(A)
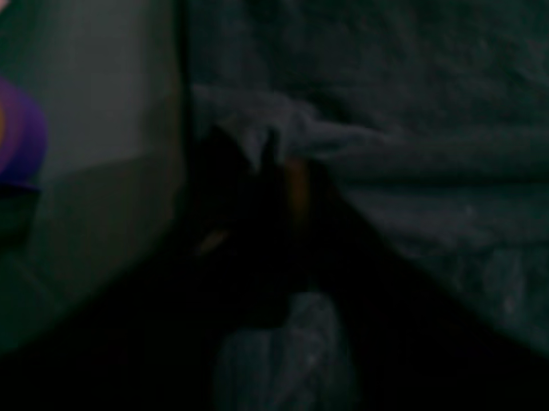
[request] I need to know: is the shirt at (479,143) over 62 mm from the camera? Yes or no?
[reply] yes
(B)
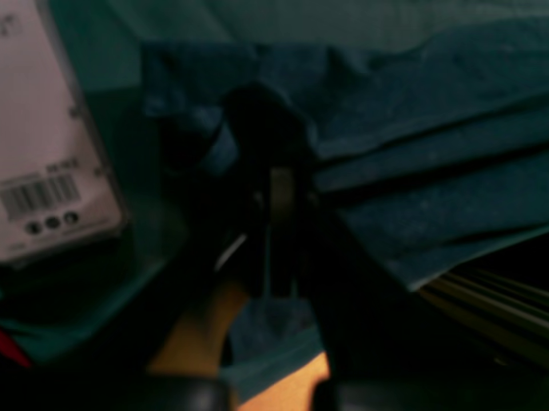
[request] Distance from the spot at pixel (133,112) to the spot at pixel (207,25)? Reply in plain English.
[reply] Somewhere around 52 mm.
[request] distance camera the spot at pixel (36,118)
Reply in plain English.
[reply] 115 mm.
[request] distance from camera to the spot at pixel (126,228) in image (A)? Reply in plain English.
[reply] About 135 mm from the camera.
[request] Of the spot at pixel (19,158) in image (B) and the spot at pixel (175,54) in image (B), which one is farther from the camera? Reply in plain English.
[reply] The spot at pixel (175,54) in image (B), by depth.
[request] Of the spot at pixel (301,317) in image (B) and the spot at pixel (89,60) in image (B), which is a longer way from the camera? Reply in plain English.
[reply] The spot at pixel (301,317) in image (B), I'd say.
